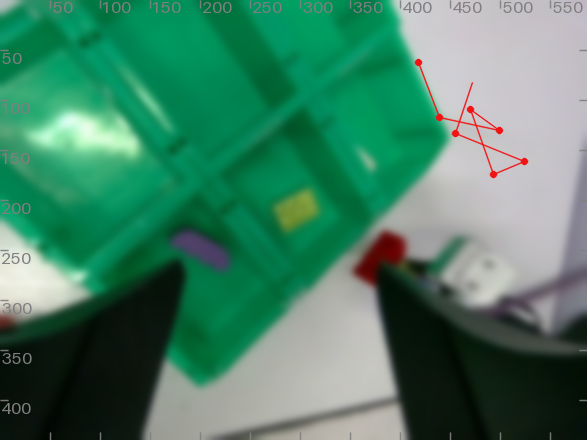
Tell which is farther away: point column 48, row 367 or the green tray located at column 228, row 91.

The green tray located at column 228, row 91 is further away.

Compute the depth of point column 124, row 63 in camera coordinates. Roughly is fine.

It's about 25 centimeters away.

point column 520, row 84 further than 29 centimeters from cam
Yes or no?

Yes

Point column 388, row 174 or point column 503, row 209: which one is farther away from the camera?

I think point column 503, row 209.

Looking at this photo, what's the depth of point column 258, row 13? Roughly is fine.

Looks like 28 centimeters.

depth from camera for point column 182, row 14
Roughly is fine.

Maybe 33 centimeters.

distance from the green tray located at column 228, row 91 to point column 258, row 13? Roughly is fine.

Straight line: 9 centimeters.

